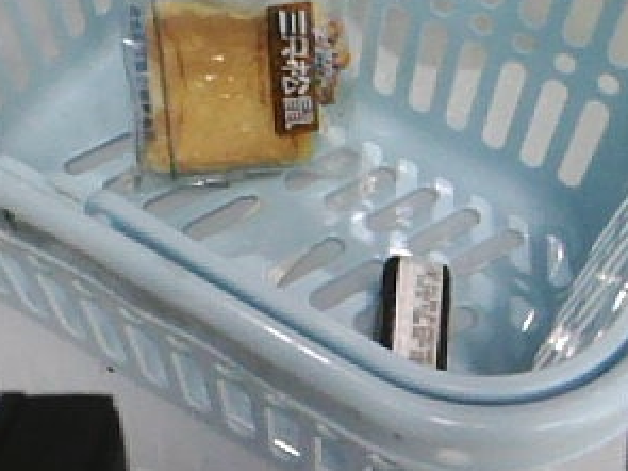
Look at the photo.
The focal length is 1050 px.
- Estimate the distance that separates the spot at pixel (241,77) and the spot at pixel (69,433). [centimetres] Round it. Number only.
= 35
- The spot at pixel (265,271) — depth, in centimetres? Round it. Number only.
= 45
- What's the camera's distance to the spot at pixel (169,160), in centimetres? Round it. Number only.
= 45
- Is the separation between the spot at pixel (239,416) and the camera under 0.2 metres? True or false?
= False.
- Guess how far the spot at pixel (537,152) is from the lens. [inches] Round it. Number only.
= 18
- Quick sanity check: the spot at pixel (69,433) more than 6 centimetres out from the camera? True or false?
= True.
